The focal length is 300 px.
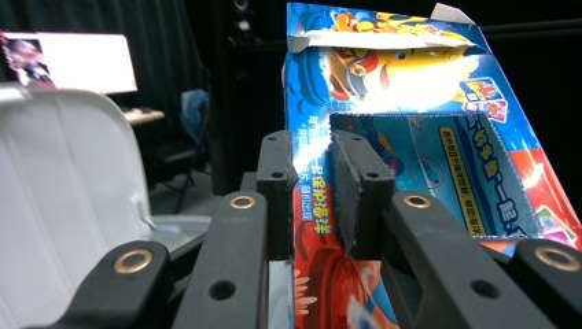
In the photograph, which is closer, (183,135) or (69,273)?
(69,273)

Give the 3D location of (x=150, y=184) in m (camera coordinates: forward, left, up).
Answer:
(2.438, 1.156, -0.160)

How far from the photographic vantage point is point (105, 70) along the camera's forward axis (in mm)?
1970

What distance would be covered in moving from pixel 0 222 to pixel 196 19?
1.59 metres

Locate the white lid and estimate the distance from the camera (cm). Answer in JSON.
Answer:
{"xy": [62, 206], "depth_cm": 18.9}

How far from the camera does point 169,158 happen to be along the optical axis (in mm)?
2033

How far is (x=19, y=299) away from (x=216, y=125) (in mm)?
1624

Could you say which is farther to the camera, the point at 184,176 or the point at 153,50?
the point at 184,176

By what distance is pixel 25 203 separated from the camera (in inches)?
6.63

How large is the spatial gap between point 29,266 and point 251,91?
1562 millimetres

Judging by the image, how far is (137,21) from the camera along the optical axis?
2.16 metres

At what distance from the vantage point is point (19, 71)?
162.5 cm

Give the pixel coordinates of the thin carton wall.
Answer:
(412, 129)

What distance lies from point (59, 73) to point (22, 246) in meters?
2.11

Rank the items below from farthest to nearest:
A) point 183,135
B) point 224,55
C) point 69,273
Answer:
point 183,135 > point 224,55 > point 69,273

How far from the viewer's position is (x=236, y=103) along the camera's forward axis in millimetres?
1667

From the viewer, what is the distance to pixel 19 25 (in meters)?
1.63

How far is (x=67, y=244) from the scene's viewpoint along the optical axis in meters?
0.19

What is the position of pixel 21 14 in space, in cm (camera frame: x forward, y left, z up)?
(163.0, 148.0, 82.7)
